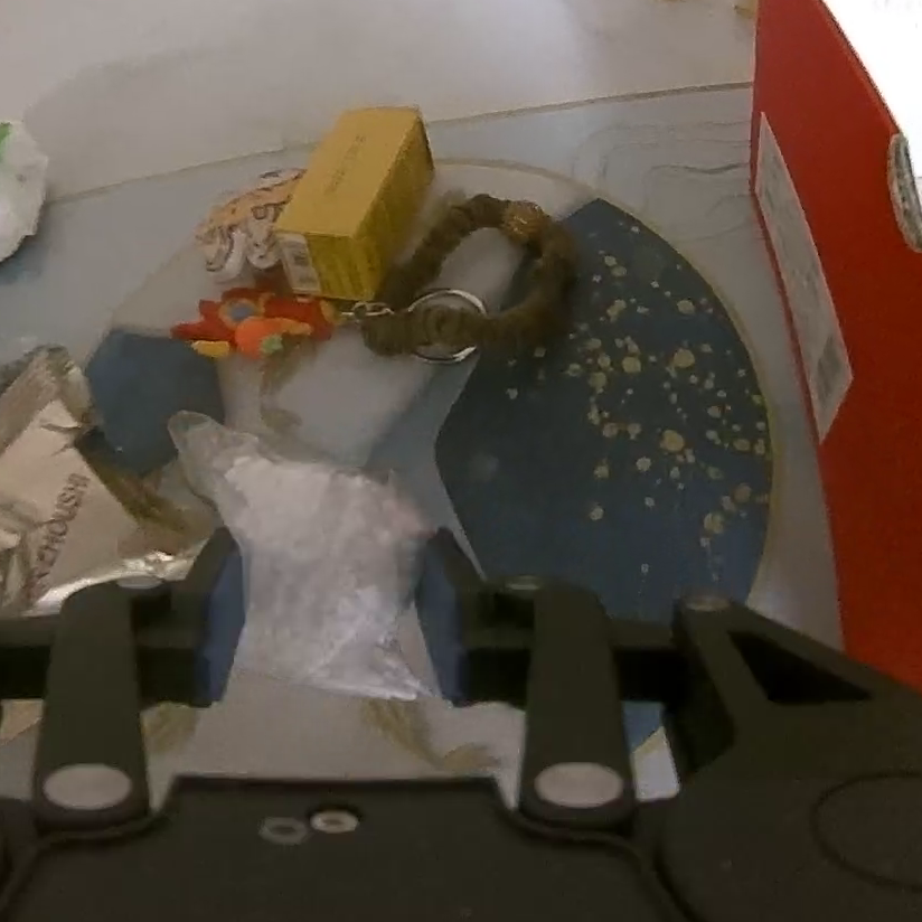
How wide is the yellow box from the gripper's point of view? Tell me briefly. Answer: Probably around 4.2cm.
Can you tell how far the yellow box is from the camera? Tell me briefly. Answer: It's about 26.5cm away.
